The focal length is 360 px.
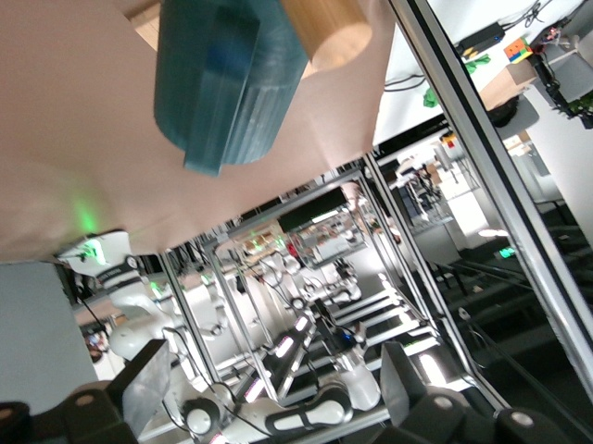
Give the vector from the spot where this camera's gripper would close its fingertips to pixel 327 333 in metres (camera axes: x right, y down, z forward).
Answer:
(0.099, 0.276, 0.961)

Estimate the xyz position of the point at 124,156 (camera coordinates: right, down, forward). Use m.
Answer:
(-0.361, -0.143, 0.739)

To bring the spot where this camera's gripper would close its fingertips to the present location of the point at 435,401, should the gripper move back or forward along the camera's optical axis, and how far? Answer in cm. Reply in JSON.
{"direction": "back", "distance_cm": 5.9}

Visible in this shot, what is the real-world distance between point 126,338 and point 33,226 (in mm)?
401

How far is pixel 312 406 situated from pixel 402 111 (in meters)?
1.075

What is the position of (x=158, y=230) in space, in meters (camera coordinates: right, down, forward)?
(-0.556, 0.020, 1.421)

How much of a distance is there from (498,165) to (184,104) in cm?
47.8

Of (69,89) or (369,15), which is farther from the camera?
(369,15)

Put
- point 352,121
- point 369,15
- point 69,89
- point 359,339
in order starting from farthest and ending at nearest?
point 352,121
point 359,339
point 369,15
point 69,89

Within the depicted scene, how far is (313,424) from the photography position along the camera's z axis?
0.983 metres

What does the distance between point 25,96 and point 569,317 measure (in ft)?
2.568

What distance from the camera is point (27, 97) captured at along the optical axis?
473 millimetres

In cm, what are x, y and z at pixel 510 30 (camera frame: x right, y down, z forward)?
(63.3, -58.4, 106.5)

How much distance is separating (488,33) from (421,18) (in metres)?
0.586

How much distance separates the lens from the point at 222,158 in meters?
0.180

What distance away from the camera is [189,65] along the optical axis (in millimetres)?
147

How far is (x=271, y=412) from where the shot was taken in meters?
1.045

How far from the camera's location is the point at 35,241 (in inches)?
37.77

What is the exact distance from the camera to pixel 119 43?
45.6 centimetres

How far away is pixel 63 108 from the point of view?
1.722 ft

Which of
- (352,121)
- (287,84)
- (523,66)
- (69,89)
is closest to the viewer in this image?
(287,84)

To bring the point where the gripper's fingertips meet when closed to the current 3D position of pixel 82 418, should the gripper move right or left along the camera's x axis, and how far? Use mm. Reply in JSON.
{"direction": "left", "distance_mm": 49}

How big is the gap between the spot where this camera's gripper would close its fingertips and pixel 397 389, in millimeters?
60

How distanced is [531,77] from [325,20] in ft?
5.329

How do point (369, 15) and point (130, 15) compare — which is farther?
point (369, 15)

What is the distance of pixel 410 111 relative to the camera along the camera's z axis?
4.648 ft
